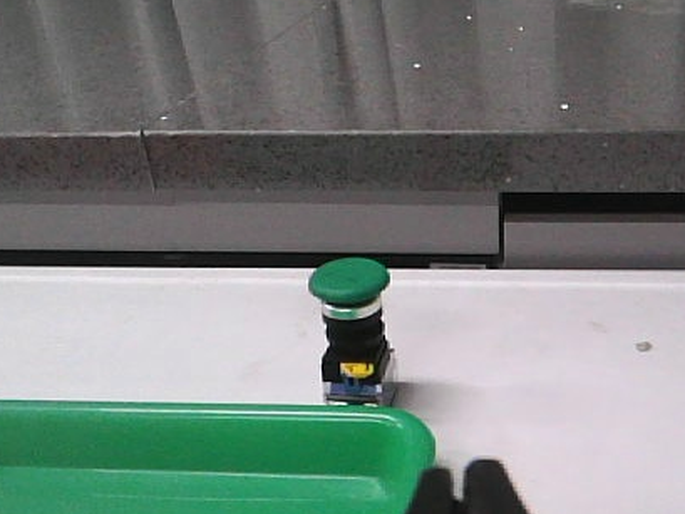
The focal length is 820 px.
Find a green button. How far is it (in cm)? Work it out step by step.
Pixel: (352, 280)
Edge pixels: (310, 282), (389, 282)
Size in pixels = 389 - 310 = 79 px
Real size ≈ 3.7 cm
Distance from the camera = focal length * real size / size in pixels = 820 * 3.7 / 79 = 38.4 cm
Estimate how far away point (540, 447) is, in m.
0.393
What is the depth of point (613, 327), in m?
0.483
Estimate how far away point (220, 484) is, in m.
0.377
